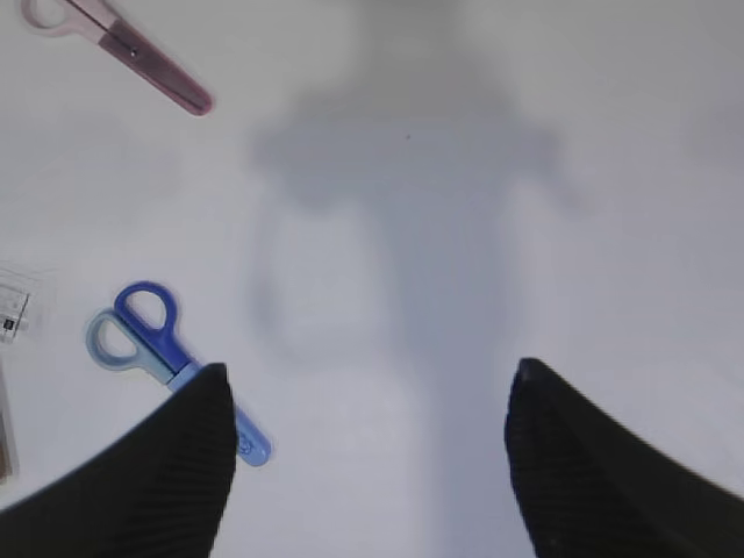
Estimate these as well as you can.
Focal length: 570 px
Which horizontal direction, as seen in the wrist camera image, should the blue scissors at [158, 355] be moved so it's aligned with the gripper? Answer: right
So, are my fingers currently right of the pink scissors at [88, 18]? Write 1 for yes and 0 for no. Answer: 1
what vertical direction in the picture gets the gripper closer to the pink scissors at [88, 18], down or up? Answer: up
